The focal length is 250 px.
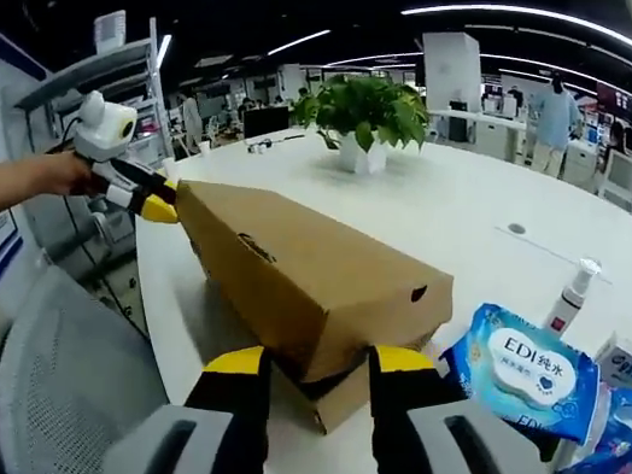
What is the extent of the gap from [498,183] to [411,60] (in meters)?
6.106

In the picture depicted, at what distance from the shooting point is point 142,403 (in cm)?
18.8

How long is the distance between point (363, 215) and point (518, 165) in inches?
29.71

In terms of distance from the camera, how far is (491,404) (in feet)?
0.425

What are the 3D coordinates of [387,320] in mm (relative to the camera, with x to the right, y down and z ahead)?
(34, 40, 114)

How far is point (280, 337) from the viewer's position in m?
0.105

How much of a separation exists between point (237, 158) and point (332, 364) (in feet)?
3.796

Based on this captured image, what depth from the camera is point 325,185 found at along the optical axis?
66.1cm

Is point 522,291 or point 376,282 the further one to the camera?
point 522,291

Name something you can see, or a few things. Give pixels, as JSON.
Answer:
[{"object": "spray bottle", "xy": [571, 296]}]

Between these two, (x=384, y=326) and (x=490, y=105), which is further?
(x=490, y=105)

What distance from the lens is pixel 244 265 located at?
0.129 metres

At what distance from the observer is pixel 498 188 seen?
21.75 inches

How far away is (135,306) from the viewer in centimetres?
137.6

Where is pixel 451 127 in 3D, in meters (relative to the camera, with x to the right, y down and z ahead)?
(2.491, -2.023, 3.891)

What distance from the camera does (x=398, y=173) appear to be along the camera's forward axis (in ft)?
2.283

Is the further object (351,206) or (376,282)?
(351,206)

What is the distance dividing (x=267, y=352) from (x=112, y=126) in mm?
307
